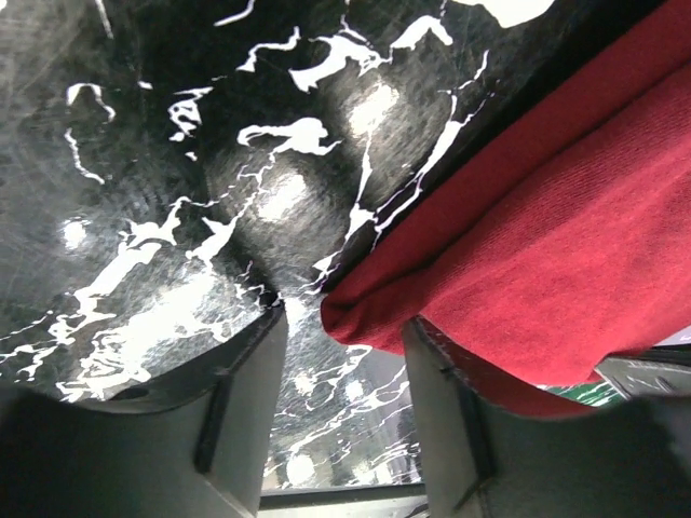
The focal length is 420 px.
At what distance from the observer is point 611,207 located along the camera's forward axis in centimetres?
14.3

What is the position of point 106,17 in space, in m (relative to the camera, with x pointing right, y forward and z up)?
(-0.041, 0.071, 0.042)

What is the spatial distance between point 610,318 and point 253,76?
0.225m

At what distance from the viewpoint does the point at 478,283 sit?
6.12 inches

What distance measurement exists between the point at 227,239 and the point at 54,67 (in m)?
0.054

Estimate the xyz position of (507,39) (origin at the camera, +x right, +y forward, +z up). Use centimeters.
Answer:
(3.7, 9.7, 5.2)

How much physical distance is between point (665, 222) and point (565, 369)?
12.4cm

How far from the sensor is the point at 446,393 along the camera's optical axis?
0.266ft

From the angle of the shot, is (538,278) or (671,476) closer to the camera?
(671,476)

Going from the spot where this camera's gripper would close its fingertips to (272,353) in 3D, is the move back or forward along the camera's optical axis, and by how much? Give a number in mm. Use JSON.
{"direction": "back", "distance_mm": 28}

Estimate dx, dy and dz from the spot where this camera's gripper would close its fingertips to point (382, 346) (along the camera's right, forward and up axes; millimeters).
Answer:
(15, 11, -13)

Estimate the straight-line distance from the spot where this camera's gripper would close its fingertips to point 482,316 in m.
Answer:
0.067

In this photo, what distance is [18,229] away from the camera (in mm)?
95

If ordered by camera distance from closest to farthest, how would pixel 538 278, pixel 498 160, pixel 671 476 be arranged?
pixel 671 476
pixel 498 160
pixel 538 278

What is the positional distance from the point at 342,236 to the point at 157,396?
75 millimetres

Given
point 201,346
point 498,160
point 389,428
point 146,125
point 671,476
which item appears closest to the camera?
point 671,476

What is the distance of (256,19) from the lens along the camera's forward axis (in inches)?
3.08

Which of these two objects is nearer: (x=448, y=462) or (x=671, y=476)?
(x=671, y=476)

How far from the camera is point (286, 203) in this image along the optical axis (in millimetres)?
113

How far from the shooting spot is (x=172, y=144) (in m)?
0.091

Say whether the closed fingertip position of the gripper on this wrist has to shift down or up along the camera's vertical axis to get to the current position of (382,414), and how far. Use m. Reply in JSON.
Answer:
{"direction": "down", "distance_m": 0.075}

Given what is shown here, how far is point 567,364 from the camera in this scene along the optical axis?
0.836 feet

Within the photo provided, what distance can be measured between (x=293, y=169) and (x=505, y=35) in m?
0.059

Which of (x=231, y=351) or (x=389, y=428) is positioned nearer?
(x=231, y=351)

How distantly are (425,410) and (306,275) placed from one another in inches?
2.35

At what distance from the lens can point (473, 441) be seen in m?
0.061

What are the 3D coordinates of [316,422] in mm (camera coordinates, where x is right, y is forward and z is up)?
(-17, 237, -90)
